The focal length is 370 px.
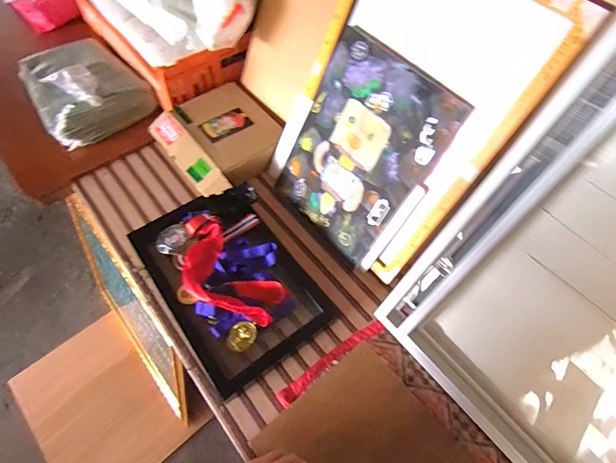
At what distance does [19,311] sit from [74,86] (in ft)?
3.60

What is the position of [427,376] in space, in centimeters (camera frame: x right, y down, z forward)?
(22.5, 27.3, 70.3)

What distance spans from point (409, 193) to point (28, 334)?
168.2 centimetres

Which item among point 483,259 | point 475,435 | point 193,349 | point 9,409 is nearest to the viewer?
point 483,259

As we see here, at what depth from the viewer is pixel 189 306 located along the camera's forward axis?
776mm

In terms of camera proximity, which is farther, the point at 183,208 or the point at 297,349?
the point at 183,208

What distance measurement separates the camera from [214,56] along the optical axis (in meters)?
1.00

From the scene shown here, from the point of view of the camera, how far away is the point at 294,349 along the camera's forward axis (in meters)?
0.74

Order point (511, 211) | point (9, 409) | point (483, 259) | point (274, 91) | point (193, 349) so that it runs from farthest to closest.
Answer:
point (9, 409)
point (274, 91)
point (193, 349)
point (483, 259)
point (511, 211)

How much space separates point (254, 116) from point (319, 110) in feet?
0.83

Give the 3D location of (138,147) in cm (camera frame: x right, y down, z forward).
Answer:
(-46.0, -22.6, 101.4)

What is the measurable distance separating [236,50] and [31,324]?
4.671ft

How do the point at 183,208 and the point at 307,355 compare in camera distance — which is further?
the point at 183,208

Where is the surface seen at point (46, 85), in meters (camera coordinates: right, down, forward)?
(-0.731, -0.407, 1.045)

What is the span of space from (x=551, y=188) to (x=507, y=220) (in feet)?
0.23

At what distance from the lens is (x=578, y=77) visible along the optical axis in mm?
469

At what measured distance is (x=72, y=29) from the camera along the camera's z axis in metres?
1.32

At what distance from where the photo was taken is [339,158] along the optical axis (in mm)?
797

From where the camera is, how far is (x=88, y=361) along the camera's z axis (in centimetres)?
140.2

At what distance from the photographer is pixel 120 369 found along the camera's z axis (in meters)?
1.40

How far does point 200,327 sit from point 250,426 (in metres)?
0.21

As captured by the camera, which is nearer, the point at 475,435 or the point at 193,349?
the point at 475,435

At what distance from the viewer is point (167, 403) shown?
1345mm
